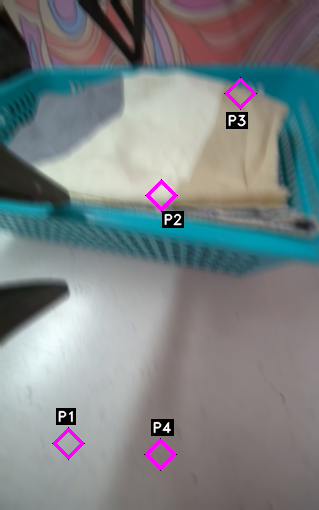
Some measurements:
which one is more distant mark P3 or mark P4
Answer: mark P3
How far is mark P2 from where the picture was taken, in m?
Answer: 0.127
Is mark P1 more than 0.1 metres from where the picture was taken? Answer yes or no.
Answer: yes
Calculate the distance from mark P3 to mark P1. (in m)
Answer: 0.329
